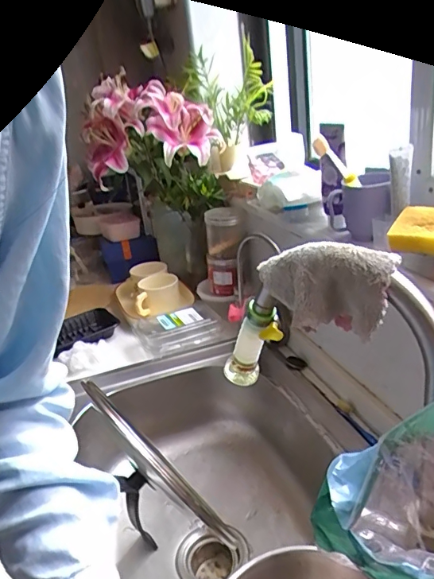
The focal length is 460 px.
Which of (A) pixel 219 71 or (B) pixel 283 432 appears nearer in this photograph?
(B) pixel 283 432

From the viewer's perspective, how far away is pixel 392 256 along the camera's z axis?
36.7cm

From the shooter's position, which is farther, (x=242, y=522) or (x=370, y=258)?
(x=242, y=522)

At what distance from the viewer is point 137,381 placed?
0.86m

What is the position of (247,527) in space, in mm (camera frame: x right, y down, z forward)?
(50, 388, 743)

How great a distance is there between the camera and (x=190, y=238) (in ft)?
3.74

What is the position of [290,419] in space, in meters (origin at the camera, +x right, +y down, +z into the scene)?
(0.126, 0.224, 0.785)

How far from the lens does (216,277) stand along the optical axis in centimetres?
101.8

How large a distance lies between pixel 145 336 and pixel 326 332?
352 millimetres

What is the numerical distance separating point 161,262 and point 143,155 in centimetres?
28.6

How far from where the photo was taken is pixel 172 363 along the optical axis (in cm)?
89.5

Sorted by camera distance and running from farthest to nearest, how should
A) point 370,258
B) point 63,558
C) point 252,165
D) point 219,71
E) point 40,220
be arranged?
point 219,71 > point 252,165 > point 370,258 > point 63,558 > point 40,220

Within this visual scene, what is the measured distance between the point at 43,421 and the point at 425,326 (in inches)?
12.38

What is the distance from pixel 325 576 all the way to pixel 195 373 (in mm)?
512

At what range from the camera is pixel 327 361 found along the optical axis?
769 millimetres

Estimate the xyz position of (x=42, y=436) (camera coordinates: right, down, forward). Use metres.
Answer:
(-0.138, 0.116, 0.361)

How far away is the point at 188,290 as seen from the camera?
1.16 metres

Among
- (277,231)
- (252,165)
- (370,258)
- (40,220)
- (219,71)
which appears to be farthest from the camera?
(219,71)

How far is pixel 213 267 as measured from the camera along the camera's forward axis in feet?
3.33

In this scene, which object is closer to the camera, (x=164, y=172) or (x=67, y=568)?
(x=67, y=568)

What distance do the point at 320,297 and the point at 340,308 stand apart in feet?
0.07

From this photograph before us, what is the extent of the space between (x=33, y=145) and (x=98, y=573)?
0.898ft

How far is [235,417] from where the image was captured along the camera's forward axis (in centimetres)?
92.3
